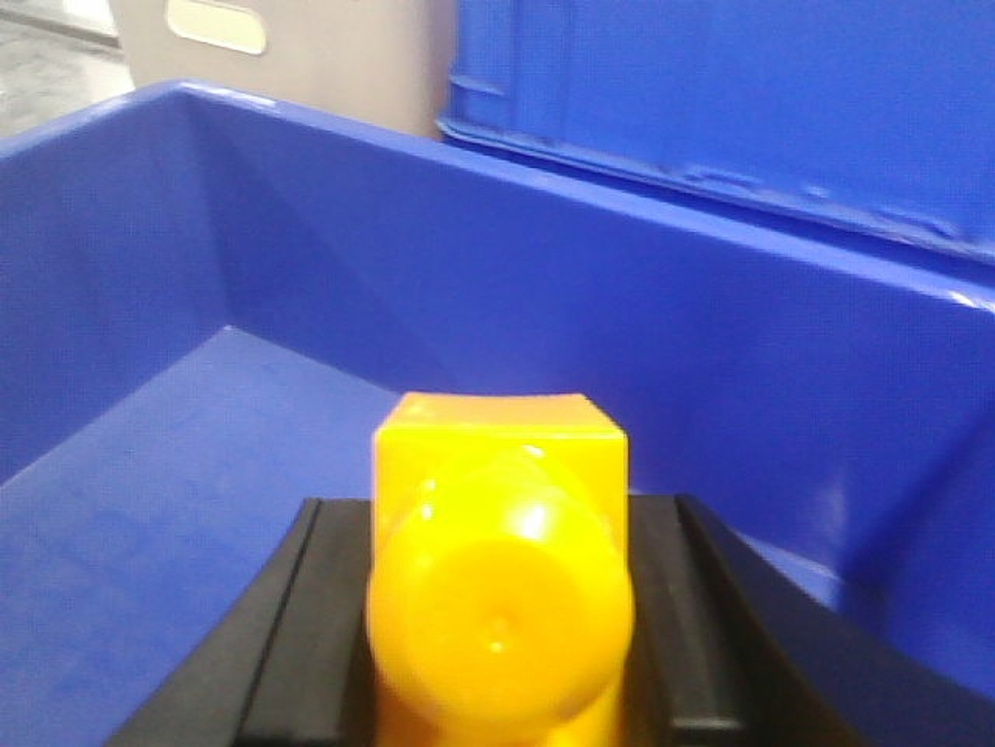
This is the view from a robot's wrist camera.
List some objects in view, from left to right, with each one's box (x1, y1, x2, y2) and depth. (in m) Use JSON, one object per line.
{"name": "blue plastic bin", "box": [0, 84, 995, 747], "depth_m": 0.529}
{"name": "beige plastic bin", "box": [110, 0, 456, 137], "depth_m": 0.447}
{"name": "blue plastic bin", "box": [440, 0, 995, 261], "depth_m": 0.350}

